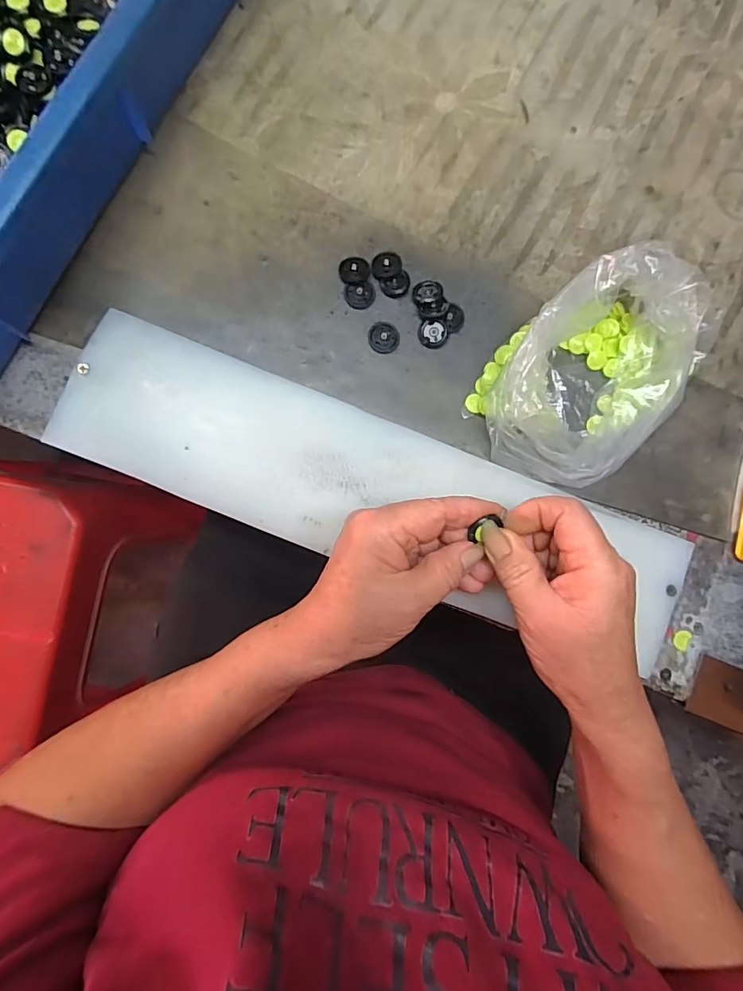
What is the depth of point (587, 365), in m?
0.275
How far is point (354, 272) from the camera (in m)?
0.322
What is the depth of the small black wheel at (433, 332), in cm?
32.4
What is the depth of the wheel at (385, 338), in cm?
32.2
